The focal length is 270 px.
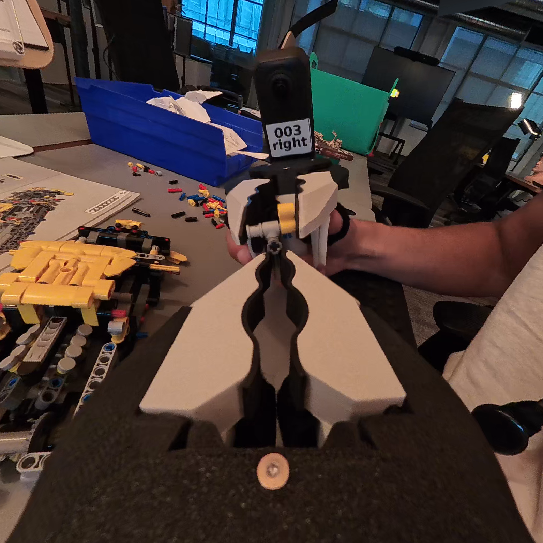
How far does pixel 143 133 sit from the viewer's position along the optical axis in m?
0.505

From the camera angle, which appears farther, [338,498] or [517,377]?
[517,377]

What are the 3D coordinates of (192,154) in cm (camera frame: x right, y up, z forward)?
(-13.9, 20.6, 49.8)

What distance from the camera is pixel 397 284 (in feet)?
1.171

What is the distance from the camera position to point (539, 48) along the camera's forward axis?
15.318 feet

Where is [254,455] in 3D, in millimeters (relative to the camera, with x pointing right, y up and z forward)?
(-3, -35, 51)

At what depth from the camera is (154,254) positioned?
0.890ft

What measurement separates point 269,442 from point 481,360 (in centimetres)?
20.6

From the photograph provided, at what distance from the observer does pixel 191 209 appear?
0.426m

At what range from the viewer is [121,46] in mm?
1139

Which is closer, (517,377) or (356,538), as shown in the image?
(356,538)

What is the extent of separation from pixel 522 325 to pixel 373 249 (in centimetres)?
15.2

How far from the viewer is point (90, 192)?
389 mm

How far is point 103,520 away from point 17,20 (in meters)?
0.578

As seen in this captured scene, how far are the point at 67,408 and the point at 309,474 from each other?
0.553 feet

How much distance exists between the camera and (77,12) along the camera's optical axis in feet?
2.021

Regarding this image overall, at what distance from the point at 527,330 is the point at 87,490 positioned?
0.296 meters

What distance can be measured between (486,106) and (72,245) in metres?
1.397

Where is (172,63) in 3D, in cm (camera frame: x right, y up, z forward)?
(-50.6, 106.2, 146.0)

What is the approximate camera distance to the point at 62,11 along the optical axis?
2.894m

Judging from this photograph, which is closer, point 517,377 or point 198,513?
point 198,513
